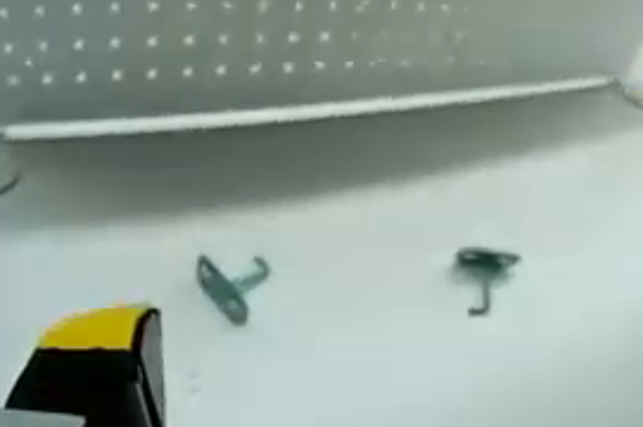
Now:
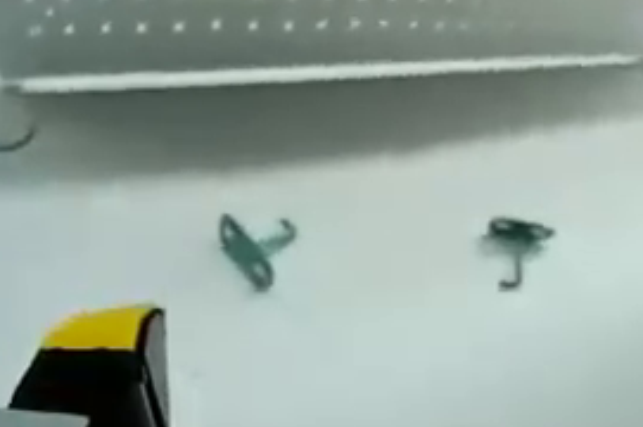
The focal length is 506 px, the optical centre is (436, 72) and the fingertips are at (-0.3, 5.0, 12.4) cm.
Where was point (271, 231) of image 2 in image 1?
[245, 270]
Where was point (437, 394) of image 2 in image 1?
[411, 418]
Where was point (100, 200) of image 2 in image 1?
[82, 243]
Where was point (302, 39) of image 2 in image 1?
[269, 81]
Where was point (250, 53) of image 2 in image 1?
[219, 97]
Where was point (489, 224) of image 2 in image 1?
[457, 254]
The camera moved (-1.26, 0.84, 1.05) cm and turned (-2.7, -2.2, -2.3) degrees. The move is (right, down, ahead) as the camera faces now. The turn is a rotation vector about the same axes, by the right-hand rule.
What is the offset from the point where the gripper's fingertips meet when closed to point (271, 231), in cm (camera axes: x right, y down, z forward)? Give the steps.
In image 1: (245, 270)
Lens distortion: too large to triangulate
Depth by eye ≈ 26.3 cm
Right of the camera ≈ -9.2 cm
Down from the camera ≈ 8.9 cm
From the fingertips = (right, down, depth) - fingertips = (-9.2, 8.9, 26.3) - (-0.3, 5.0, 12.4) = (-8.9, 3.9, 13.9) cm
Would closing now pinch that exact spot? no
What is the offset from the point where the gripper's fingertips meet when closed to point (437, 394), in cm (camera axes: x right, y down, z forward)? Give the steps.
In image 1: (411, 418)
Lens distortion: too large to triangulate
Depth by eye ≈ 21.1 cm
Right of the camera ≈ 0.1 cm
Down from the camera ≈ 15.8 cm
From the fingertips = (right, down, depth) - fingertips = (0.1, 15.8, 21.1) - (-0.3, 5.0, 12.4) = (0.4, 10.8, 8.7) cm
Would closing now pinch that exact spot? no
